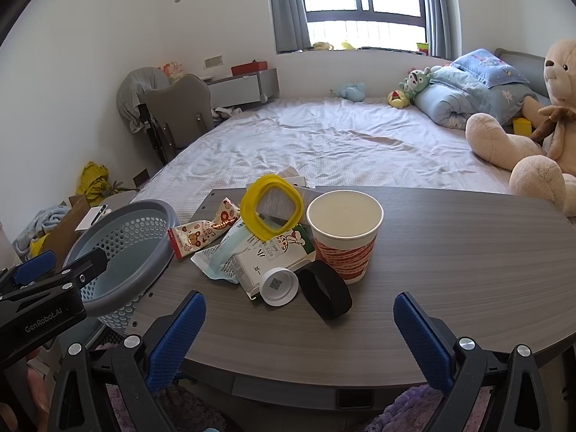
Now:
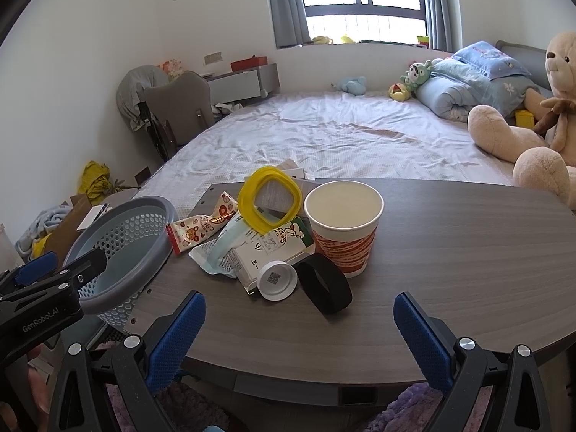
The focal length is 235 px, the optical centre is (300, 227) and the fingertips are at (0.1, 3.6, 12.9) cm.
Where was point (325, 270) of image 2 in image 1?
[325, 277]
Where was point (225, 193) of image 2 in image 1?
[227, 199]
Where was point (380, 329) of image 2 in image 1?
[378, 334]
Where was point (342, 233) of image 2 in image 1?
[343, 241]
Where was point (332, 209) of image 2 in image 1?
[333, 218]
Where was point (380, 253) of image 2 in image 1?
[379, 261]
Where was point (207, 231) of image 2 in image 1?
[209, 236]
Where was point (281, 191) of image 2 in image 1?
[283, 199]
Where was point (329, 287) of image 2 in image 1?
[329, 293]
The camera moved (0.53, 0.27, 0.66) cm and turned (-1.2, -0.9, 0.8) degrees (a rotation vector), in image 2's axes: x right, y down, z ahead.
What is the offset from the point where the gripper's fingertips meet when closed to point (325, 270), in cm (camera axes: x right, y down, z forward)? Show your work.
Same point in image 1: (325, 277)
Lens distortion: small
With the camera's turn undone = (325, 277) rotated by (1.2, 0.9, -0.8) degrees = (329, 272)
Parallax in x = 329 - 325 = 4 px, too small to triangulate
Estimated depth: about 19.5 cm
Right of the camera = (x - centre x) * depth / focal length = (325 - 300) * 19.5 / 235 = 2.1 cm
Down from the camera = (y - centre y) * depth / focal length = (270 - 227) * 19.5 / 235 = 3.6 cm
Offset = (right, down, depth) - fingertips = (2.1, 3.6, 19.5) - (0.1, 3.6, 12.9) = (2.0, 0.0, 6.6) cm
Between the fingers? no
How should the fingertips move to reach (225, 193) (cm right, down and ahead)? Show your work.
Same point in image 1: (227, 199)
Lens distortion: small
With the camera's turn undone = (227, 199) rotated by (1.2, 0.9, -0.8) degrees = (230, 195)
Parallax in x = 230 - 225 = 5 px, too small to triangulate
Estimated depth: about 33.5 cm
Right of the camera: about -11.1 cm
Down from the camera: about -5.1 cm
Offset = (right, down, depth) - fingertips = (-11.1, -5.1, 33.5) - (0.1, 3.6, 12.9) = (-11.2, -8.7, 20.6) cm
Between the fingers? no
